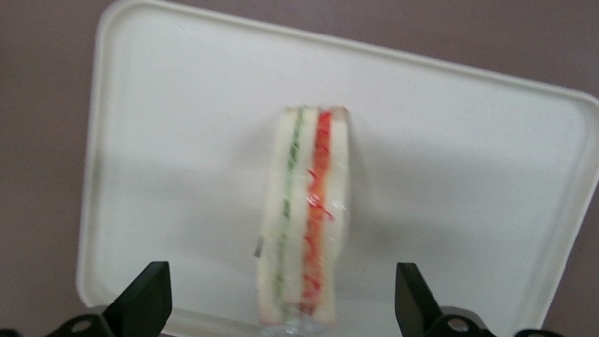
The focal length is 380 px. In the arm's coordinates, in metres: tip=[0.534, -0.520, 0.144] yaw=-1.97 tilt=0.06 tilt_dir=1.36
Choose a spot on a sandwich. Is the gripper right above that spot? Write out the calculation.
Sandwich: pixel (304, 224)
Spot straight below the gripper: (300, 211)
Gap right in the picture ≈ 0.002 m
Gap up in the picture ≈ -0.008 m
Picture right, in the arm's axes = (cos(yaw), sin(yaw)) = (cos(-1.97), sin(-1.97)) = (-0.389, -0.921)
Picture up, in the arm's axes = (-sin(yaw), cos(yaw)) = (0.921, -0.389)
Move = gap right × picture right + gap up × picture up = 0.002 × (-0.389, -0.921) + (-0.008) × (0.921, -0.389) = (-0.008, 0.001) m
Target = tip + move = (0.534, -0.520) + (-0.008, 0.001) = (0.526, -0.519) m
Length of the move = √((-0.008)² + 0.001²) = 0.008 m
Lined up (within 0.02 m)? 0.008 < 0.02, so yes
